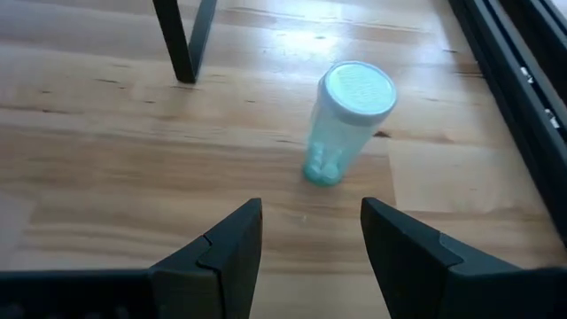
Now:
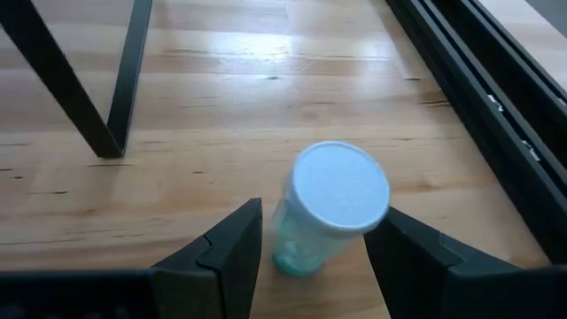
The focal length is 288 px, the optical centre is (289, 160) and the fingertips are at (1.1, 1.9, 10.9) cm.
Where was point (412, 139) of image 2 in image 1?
[440, 101]
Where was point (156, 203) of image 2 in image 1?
[217, 118]
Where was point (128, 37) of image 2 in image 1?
out of view
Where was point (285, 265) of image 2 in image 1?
[312, 171]
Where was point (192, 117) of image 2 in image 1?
[250, 61]
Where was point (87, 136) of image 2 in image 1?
[172, 56]
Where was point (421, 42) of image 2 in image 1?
[464, 16]
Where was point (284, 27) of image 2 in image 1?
out of view
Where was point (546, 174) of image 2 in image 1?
[561, 139]
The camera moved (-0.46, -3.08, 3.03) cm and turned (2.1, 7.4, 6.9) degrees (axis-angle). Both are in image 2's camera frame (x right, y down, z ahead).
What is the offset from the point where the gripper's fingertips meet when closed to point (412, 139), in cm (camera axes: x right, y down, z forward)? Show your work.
Same point in image 1: (440, 101)
Lens distortion: small
Corrected for the turn = (440, 101) rotated by (-2.1, -7.4, -6.9) degrees = (388, 100)
Parallax in y = 100 - 139 = -39 px
Pixels from centre = 100 - 160 = -60 px
Depth = (focal length * move down - pixels from centre * move ahead) / parallax = (288 * (-3.08) - (-60) * 3.03) / (-39) = (-887.04 - (-181.8)) / (-39) = -705.24 / (-39) = 18.1 cm
Right of the camera = (x - centre x) * depth / focal length = (412 - 289) * 18.1 / 288 = 7.7 cm
Down from the camera = (y - centre y) * depth / focal length = (139 - 160) * 18.1 / 288 = -1.3 cm
From the fingertips = (right, down, depth) - fingertips = (7.7, -1.3, 18.1) - (1.1, 1.9, 10.9) = (6.6, -3.2, 7.2) cm
Would closing now pinch that exact spot? no
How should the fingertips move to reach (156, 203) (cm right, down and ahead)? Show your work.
Same point in image 1: (217, 118)
Lens distortion: small
Corrected for the turn = (217, 118) rotated by (-2.1, -7.4, -6.9) degrees = (172, 139)
Parallax in y = 139 - 203 = -64 px
Pixels from centre = 139 - 160 = -21 px
Depth = (focal length * move down - pixels from centre * move ahead) / parallax = (288 * (-3.08) - (-21) * 3.03) / (-64) = (-887.04 - (-63.63)) / (-64) = -823.41 / (-64) = 12.9 cm
Right of the camera = (x - centre x) * depth / focal length = (156 - 289) * 12.9 / 288 = -6.0 cm
Down from the camera = (y - centre y) * depth / focal length = (203 - 160) * 12.9 / 288 = 1.9 cm
From the fingertips = (right, down, depth) - fingertips = (-6.0, 1.9, 12.9) - (1.1, 1.9, 10.9) = (-7.1, 0.0, 2.0) cm
Would closing now pinch that exact spot? no
